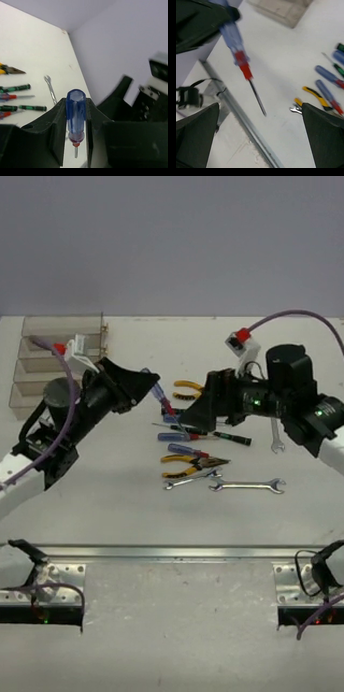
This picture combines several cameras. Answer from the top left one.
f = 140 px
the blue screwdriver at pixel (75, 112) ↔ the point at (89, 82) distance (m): 0.73
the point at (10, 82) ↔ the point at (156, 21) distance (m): 0.71
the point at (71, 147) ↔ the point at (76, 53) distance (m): 0.58
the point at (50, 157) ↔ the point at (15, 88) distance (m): 0.39
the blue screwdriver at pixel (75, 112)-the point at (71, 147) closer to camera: blue screwdriver at pixel (75, 112)
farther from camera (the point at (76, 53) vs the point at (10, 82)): point at (76, 53)
